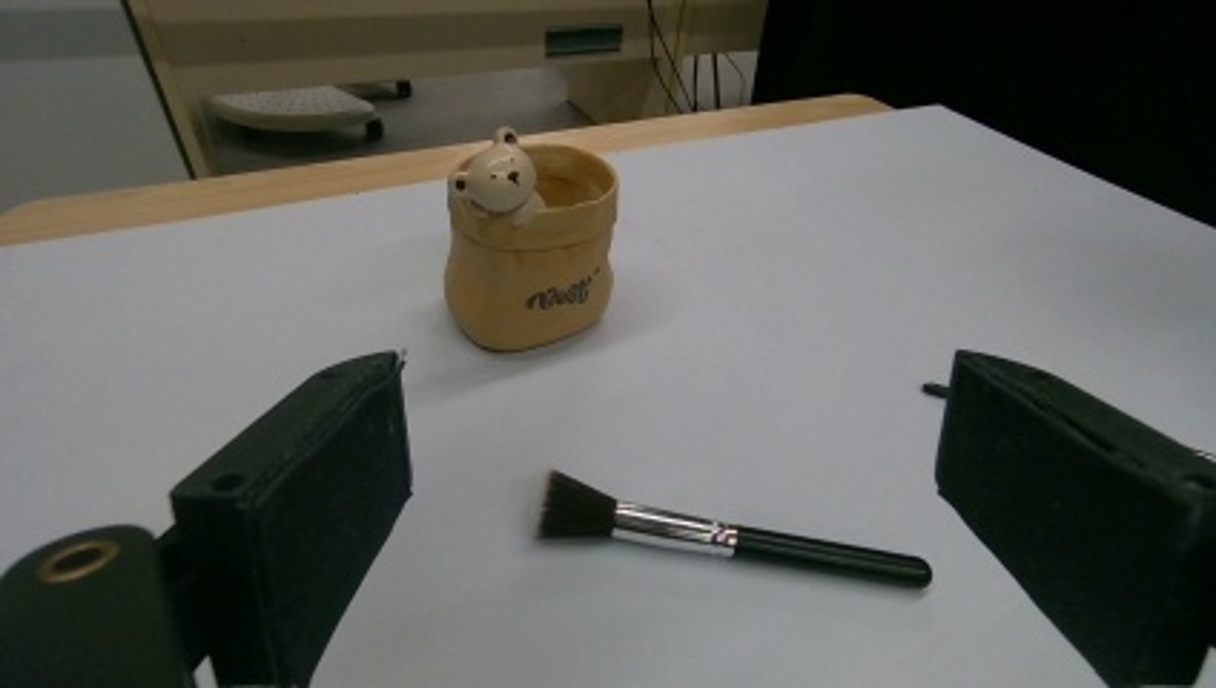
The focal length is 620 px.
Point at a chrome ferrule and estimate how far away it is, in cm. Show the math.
Pixel: (652, 526)
Endpoints: (613, 518), (734, 542)
Size in the image = sqrt((734 - 613)**2 + (542 - 518)**2) = 123 px
Actual size ~ 4.6 cm
Depth = focal length * actual size / size in the image = 620 * 4.6 / 123 = 23.2 cm
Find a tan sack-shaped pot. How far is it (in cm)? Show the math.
Pixel: (529, 270)
Endpoints: (452, 244), (607, 249)
Size in the image = sqrt((607 - 452)**2 + (249 - 244)**2) = 155 px
Actual size ~ 7.1 cm
Depth = focal length * actual size / size in the image = 620 * 7.1 / 155 = 28.4 cm
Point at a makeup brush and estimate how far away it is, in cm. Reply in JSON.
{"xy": [580, 514], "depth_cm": 23.0}
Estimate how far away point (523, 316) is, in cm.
29.0
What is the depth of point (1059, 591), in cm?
7.4
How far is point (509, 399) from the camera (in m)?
0.28
